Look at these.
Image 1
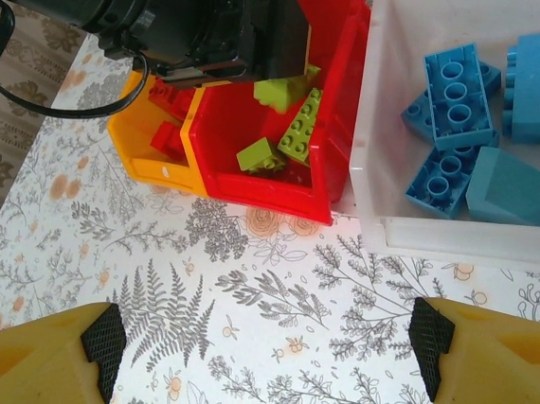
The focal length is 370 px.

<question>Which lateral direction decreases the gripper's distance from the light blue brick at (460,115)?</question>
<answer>right</answer>
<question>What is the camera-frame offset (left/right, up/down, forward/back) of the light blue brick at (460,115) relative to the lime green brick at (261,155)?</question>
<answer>right 12.6cm, up 2.1cm, back 8.3cm</answer>
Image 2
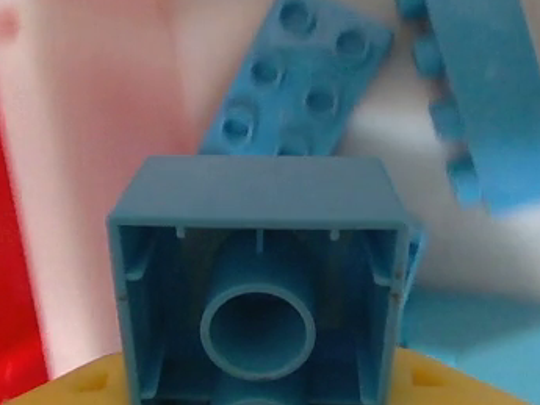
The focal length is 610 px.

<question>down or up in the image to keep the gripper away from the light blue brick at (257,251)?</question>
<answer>down</answer>
